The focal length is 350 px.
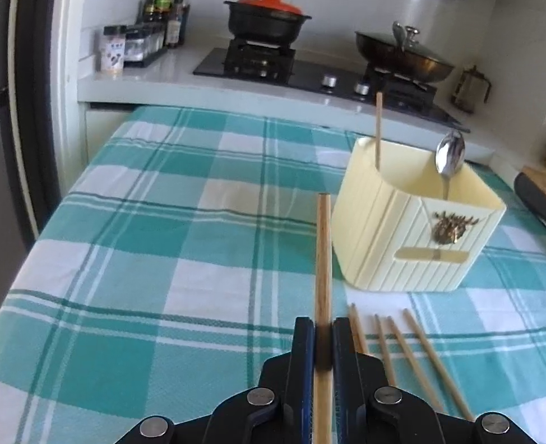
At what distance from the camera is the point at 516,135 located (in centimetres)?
92.2

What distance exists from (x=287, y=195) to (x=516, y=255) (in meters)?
0.392

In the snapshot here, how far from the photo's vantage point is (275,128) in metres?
0.679

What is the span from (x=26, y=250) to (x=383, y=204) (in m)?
0.943

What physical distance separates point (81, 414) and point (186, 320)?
128mm

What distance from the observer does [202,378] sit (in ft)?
0.821

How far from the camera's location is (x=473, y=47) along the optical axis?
3.659 ft

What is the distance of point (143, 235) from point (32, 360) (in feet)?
0.614

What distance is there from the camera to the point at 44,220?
0.735m

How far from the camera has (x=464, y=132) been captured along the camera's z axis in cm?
83.6

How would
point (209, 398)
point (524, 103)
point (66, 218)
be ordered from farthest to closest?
point (524, 103)
point (66, 218)
point (209, 398)

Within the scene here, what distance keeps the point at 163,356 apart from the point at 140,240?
14.8cm

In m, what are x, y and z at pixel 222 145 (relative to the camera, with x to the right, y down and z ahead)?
(-0.088, -0.132, 0.586)

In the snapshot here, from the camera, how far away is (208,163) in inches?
20.78

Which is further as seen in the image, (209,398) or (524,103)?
(524,103)

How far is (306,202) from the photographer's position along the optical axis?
48.4cm

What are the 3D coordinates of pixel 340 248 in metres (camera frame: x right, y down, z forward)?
(0.077, 0.030, 0.388)

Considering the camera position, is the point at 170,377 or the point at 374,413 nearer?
the point at 374,413

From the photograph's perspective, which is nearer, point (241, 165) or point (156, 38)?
point (241, 165)

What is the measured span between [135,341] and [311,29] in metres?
1.182

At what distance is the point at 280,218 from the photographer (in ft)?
1.447

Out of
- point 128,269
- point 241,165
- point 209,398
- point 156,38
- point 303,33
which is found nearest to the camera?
point 209,398

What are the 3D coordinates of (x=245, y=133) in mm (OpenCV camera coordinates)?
(-55, -168, 644)
